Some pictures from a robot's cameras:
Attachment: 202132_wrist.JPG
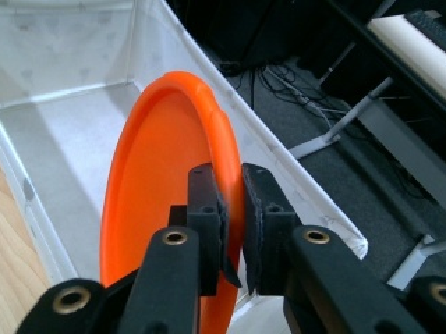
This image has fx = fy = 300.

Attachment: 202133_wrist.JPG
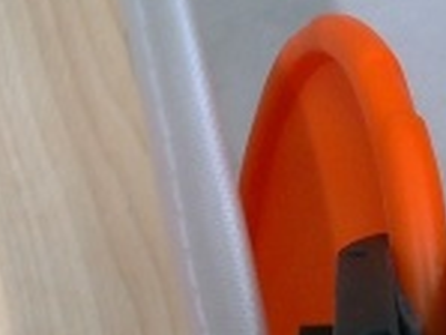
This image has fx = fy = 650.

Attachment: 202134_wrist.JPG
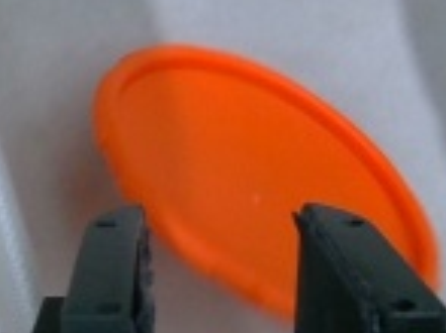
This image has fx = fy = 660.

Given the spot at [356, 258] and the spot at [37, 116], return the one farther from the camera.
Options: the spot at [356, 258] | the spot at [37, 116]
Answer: the spot at [37, 116]
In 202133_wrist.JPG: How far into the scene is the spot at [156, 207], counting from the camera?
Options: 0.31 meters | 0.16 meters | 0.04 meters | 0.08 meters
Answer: 0.31 meters
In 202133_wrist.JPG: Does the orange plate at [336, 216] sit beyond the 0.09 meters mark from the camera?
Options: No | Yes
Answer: Yes
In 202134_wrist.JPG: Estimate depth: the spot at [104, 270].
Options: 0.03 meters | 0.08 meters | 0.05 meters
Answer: 0.08 meters
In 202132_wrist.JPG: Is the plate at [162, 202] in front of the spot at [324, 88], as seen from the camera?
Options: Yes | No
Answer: Yes
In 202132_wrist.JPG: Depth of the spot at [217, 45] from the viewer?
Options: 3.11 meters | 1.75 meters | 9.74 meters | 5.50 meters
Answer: 1.75 meters
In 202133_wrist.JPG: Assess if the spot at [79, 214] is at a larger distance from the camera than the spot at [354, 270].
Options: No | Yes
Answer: Yes
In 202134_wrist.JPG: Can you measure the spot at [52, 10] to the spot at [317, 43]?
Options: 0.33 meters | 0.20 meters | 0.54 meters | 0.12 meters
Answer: 0.12 meters
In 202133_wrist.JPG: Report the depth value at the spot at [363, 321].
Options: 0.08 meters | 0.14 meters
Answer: 0.08 meters
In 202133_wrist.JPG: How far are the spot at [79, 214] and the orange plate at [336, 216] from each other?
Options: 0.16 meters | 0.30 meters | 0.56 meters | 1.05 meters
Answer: 0.16 meters
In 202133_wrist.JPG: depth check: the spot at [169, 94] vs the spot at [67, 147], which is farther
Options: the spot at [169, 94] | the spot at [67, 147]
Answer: the spot at [67, 147]
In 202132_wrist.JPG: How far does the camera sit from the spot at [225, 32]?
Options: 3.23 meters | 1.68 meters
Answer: 1.68 meters
